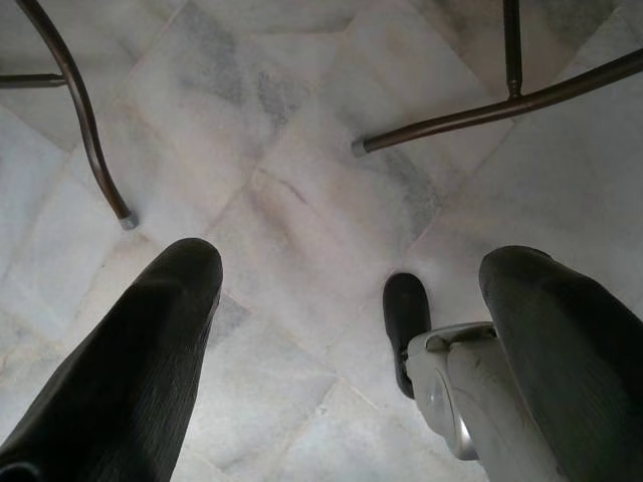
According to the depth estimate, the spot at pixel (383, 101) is sixty-five centimetres from the camera.
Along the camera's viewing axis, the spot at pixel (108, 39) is sixty-seven centimetres out.
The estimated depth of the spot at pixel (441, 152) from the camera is sixty-four centimetres.
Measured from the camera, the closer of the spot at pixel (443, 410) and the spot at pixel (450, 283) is the spot at pixel (443, 410).
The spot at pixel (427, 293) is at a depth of sixty-three centimetres.
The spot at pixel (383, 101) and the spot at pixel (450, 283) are thirty centimetres apart.
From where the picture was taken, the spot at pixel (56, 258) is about sixty-seven centimetres away.
